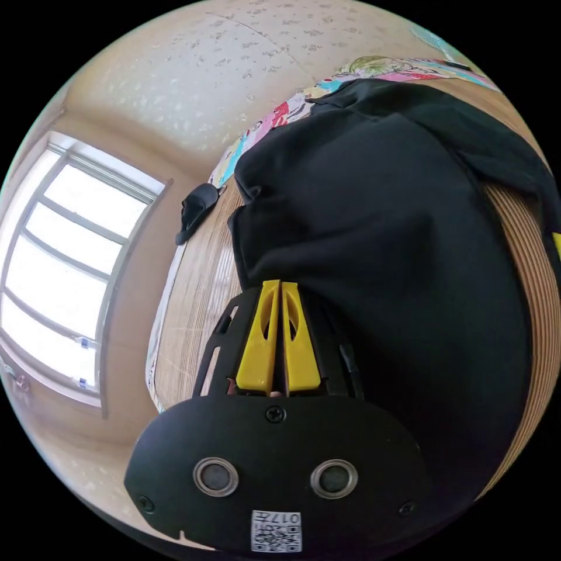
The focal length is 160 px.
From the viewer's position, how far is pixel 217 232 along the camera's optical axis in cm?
39.6

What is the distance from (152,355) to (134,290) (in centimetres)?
59.9

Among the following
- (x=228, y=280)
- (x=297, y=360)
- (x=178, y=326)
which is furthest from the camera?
(x=178, y=326)

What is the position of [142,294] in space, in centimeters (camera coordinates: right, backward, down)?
(-88.7, -82.2, 5.5)

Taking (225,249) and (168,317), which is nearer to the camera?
(225,249)

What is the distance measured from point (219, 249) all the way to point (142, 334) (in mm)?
907

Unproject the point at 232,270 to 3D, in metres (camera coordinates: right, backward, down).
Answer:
(-0.085, -0.271, -0.026)

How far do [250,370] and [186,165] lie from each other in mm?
1692

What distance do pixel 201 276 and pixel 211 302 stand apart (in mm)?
114

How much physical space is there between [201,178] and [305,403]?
5.575ft

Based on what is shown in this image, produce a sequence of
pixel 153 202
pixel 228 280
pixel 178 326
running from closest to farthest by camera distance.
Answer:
pixel 228 280 < pixel 178 326 < pixel 153 202

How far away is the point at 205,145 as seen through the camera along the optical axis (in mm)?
948

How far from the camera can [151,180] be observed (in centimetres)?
90.0

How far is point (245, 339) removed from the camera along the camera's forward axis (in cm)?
7.8

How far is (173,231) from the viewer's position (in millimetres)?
1021

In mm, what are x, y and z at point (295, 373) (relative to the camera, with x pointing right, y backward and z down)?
(6, -65, 38)

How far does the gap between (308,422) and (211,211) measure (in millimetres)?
625

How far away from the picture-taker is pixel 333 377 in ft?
0.204

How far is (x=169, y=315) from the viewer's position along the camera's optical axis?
0.452 m

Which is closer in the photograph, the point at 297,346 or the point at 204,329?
the point at 297,346

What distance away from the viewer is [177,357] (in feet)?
1.047

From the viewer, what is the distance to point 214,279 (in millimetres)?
312

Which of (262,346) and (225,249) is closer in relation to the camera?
(262,346)
